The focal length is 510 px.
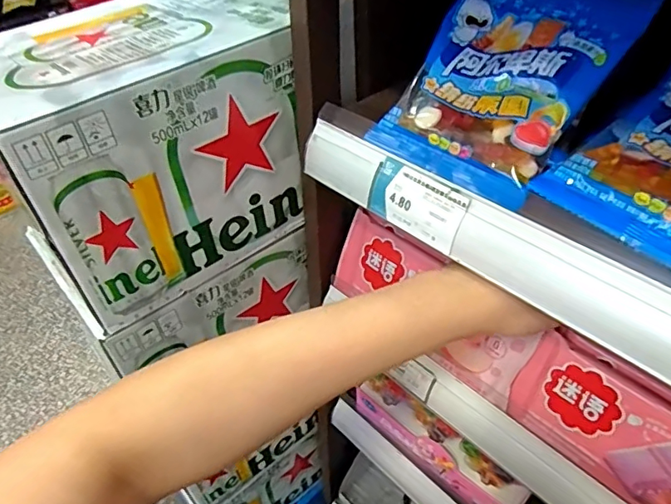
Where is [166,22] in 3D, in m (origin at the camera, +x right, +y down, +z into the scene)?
(-0.138, -0.186, 0.429)

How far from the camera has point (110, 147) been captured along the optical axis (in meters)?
0.331

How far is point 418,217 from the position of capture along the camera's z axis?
0.336 meters

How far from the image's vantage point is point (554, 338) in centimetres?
35.8

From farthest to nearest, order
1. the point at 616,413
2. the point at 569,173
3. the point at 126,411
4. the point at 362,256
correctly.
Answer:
the point at 362,256, the point at 616,413, the point at 569,173, the point at 126,411

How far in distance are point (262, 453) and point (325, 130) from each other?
16.86 inches

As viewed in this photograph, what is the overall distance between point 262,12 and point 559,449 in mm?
405

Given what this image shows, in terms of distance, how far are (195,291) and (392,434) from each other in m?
0.288

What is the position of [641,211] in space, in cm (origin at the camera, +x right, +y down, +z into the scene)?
(15.6, -2.0, 26.6)

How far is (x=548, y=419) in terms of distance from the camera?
0.368 meters

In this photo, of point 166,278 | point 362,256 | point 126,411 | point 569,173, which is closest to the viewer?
point 126,411

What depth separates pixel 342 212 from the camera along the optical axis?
47.2cm

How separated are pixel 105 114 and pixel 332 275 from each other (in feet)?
0.833

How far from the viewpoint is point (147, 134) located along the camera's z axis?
34.3 cm

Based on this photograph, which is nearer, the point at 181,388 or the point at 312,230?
the point at 181,388

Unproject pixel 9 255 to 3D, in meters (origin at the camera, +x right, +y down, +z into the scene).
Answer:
(-0.881, 0.011, 1.372)

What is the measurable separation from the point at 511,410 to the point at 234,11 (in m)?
0.388

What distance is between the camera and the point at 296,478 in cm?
74.9

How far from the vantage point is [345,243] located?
491 mm

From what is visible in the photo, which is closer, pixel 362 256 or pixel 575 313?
pixel 575 313

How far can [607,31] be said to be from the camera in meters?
0.308

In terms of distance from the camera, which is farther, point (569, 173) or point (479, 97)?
point (479, 97)

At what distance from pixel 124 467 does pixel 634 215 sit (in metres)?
0.294
